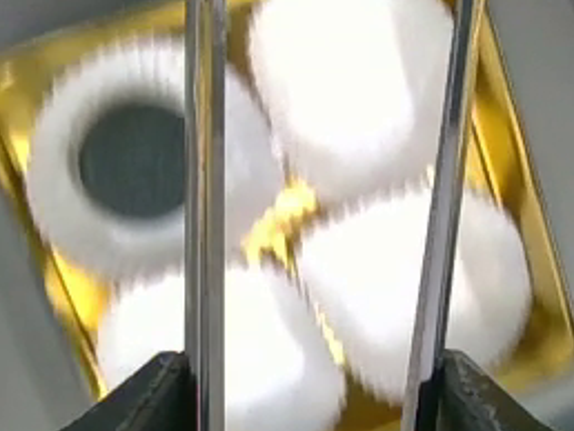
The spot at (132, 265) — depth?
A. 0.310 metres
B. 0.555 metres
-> A. 0.310 metres
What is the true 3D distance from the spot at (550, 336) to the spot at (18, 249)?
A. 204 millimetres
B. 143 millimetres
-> A. 204 millimetres
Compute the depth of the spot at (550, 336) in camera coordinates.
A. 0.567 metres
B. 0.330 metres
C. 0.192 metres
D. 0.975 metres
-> B. 0.330 metres
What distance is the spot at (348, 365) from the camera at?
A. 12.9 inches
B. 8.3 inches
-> A. 12.9 inches
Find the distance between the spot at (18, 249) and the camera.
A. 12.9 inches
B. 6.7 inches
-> A. 12.9 inches
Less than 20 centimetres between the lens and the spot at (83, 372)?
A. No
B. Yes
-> A. No
